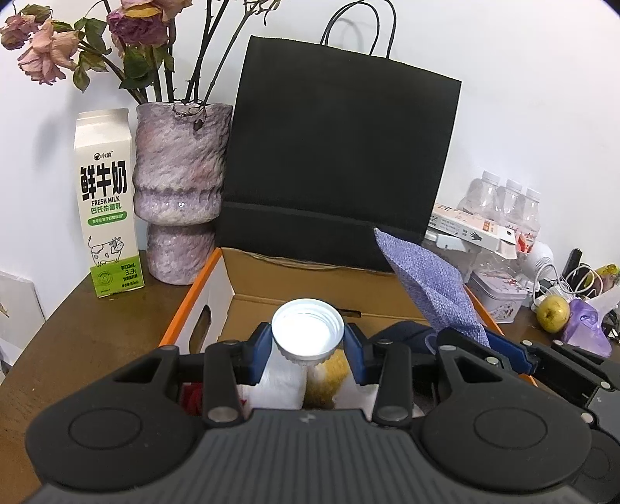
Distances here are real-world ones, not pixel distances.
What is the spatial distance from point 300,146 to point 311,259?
0.449 ft

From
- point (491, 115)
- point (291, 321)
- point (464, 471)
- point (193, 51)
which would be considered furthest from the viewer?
point (491, 115)

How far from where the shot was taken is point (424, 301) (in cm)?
16.4

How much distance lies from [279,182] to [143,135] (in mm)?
173

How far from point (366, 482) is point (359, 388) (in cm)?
13.2

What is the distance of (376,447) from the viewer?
48mm

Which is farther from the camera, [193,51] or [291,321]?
[193,51]

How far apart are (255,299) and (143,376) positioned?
289 millimetres

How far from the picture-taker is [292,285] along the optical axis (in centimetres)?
36.2

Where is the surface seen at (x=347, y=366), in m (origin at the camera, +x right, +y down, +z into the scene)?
(0.031, 0.087, 0.220)

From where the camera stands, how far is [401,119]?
28.5 centimetres

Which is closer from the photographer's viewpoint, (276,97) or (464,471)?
(464,471)

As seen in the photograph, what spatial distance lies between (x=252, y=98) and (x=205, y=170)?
0.10 m

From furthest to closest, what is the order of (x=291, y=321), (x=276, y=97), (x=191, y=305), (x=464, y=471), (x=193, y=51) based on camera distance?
(x=193, y=51) > (x=276, y=97) > (x=191, y=305) > (x=291, y=321) > (x=464, y=471)

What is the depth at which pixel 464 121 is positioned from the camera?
0.39m

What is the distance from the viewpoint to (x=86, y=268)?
47.5cm

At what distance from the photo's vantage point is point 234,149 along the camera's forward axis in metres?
0.30

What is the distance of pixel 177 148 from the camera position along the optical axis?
27.8cm

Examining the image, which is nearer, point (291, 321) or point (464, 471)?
point (464, 471)

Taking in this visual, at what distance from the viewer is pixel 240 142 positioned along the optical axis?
298 mm

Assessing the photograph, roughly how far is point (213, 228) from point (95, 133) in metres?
0.20

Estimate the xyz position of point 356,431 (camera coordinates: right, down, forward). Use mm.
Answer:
(10, 37, 54)

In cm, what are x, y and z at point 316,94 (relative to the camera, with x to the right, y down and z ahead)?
(0.9, -17.8, 27.8)
